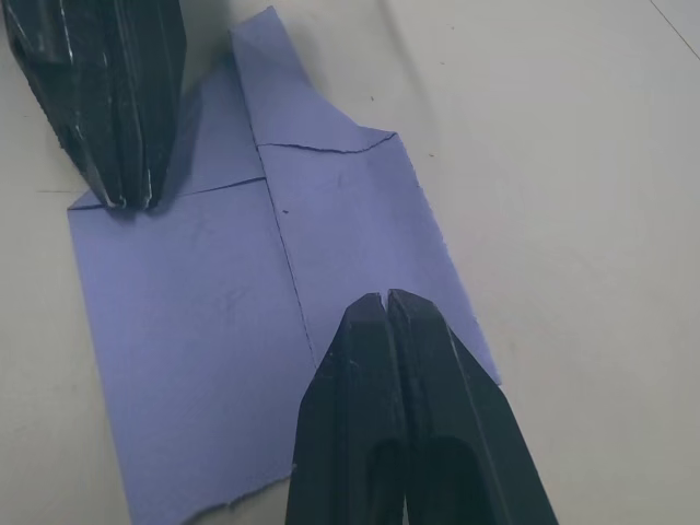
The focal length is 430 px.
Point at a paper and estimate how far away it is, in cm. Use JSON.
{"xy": [220, 292], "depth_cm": 10.4}
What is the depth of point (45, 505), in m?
0.081
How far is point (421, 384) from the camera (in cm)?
6.5
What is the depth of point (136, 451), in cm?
8.6
